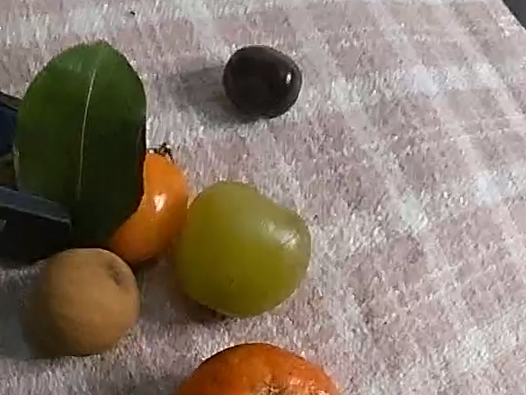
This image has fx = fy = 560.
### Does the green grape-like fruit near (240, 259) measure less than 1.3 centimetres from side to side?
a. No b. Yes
a. No

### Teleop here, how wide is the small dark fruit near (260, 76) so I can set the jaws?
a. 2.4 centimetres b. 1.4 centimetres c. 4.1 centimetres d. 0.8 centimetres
a. 2.4 centimetres

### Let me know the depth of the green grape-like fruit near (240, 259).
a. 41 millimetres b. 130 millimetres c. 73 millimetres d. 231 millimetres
b. 130 millimetres

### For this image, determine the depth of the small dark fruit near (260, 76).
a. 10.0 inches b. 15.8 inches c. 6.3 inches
c. 6.3 inches

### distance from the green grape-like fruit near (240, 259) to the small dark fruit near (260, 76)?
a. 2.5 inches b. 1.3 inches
a. 2.5 inches

